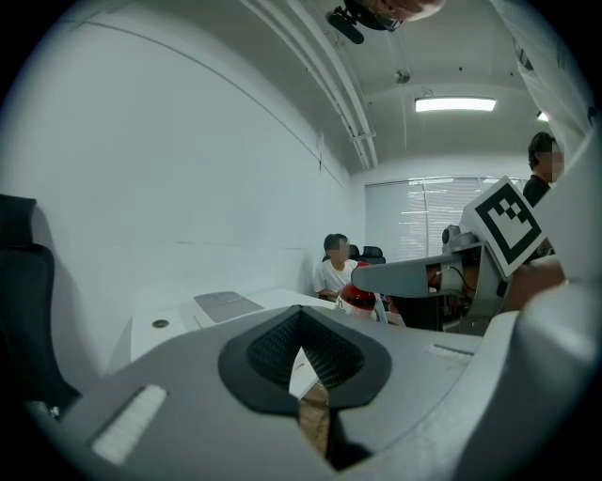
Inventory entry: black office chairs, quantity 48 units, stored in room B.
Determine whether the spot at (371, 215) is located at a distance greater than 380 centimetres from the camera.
no
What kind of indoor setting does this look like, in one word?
Office
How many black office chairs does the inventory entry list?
The inventory entry lists 48 units of black office chairs.
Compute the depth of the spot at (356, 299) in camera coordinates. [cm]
roughly 15 centimetres
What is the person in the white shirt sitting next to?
The person in the white shirt is sitting next to a white table.
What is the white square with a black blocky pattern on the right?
A fiducial marker tag
